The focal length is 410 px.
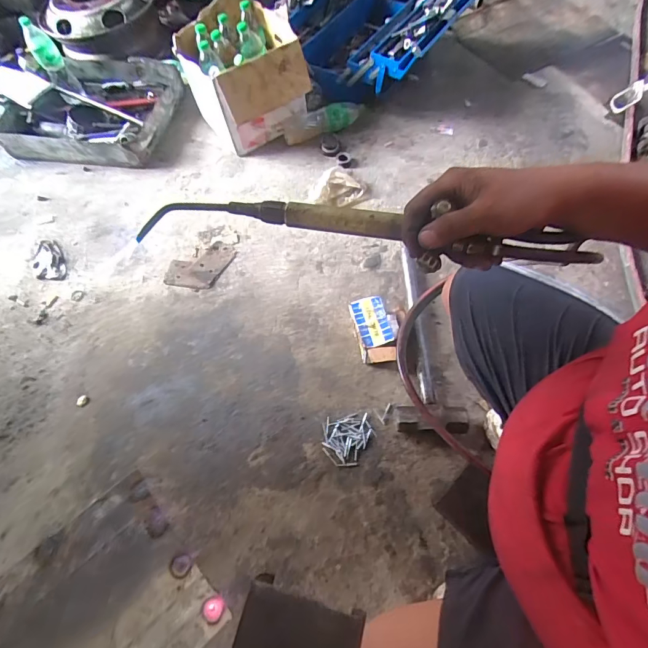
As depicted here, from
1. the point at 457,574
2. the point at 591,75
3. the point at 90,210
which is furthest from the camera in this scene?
the point at 591,75

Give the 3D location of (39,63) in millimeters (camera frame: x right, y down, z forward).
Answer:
(-851, -779, 1213)

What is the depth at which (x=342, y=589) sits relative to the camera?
0.755 metres

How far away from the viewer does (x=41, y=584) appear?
35.2cm

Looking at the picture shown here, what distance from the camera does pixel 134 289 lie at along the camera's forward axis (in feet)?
3.468

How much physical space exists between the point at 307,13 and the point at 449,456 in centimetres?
140.5

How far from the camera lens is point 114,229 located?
1.140 m

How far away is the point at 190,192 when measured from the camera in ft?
3.841

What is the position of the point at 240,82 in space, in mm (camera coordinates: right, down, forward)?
(-208, -603, 1011)

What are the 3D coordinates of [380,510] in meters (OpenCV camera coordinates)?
(0.113, 0.372, 0.808)

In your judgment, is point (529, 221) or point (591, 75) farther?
point (591, 75)

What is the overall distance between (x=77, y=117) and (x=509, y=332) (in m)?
1.374

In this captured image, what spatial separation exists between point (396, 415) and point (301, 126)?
886 millimetres

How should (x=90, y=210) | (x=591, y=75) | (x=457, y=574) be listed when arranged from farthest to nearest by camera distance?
(x=591, y=75), (x=90, y=210), (x=457, y=574)

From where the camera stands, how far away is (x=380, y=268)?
104.8 cm

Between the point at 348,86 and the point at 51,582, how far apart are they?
1371 mm

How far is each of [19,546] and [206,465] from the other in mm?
399

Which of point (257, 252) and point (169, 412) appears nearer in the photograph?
point (169, 412)

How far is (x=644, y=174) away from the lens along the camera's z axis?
0.380 m

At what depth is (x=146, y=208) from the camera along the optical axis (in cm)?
114.6

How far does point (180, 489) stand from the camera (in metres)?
0.843

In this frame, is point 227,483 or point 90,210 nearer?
point 227,483

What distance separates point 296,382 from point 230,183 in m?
0.631
